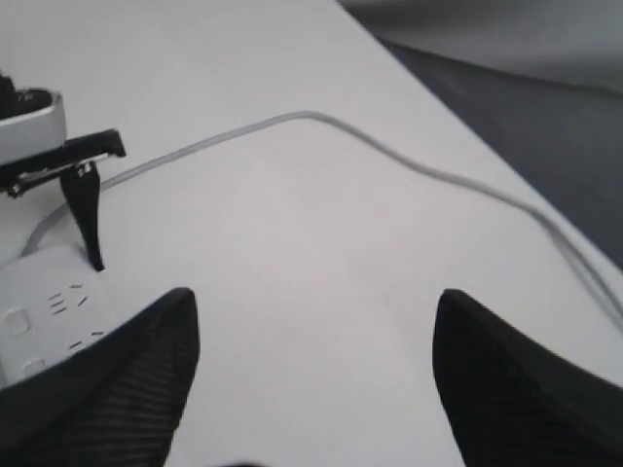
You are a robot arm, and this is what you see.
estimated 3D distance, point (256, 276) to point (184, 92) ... 0.257 metres
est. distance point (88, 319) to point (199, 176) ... 0.179 metres
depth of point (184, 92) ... 0.547 metres
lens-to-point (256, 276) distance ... 0.403 metres
